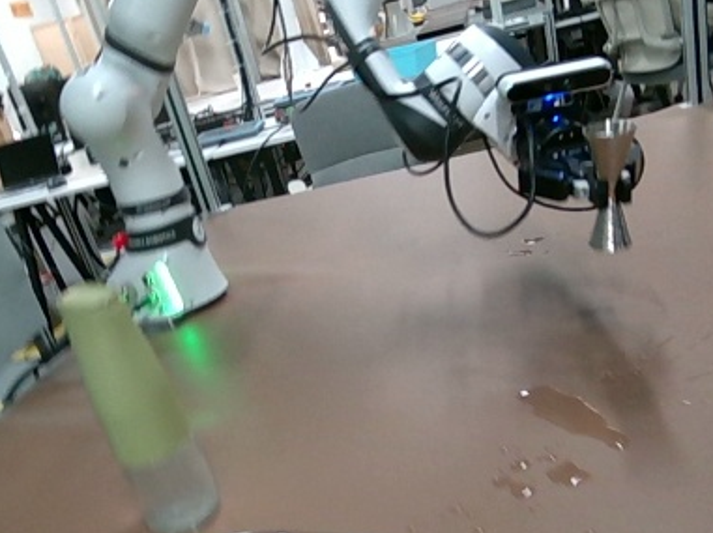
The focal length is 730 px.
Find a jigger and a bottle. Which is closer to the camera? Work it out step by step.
Jigger: at (612, 139), depth: about 70.9 cm
Bottle: at (130, 388), depth: about 59.8 cm
Comparison: 59.8 < 70.9
Answer: bottle
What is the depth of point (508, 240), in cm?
113.7
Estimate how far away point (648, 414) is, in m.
0.648
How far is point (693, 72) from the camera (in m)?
1.536
